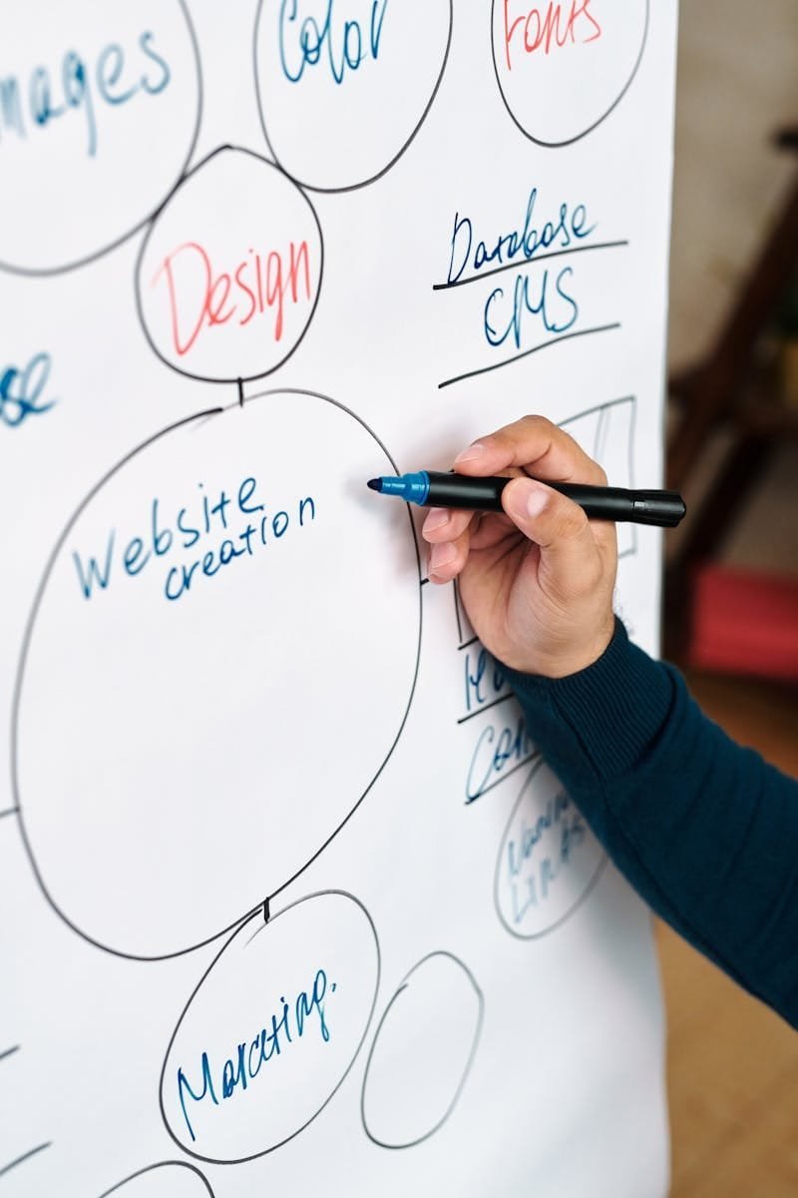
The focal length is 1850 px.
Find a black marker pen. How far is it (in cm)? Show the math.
Position in the image: (494, 486)
Endpoints: (367, 484), (685, 508)
Apparent size = √((685 - 367)² + (508 - 484)²) = 319 px
True size ≈ 13.3 cm
Distance = focal length × true size / apparent size = 1850 × 13.3 / 319 = 77.1 cm
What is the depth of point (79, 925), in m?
0.648
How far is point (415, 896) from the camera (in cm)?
79.5
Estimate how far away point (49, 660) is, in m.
0.621
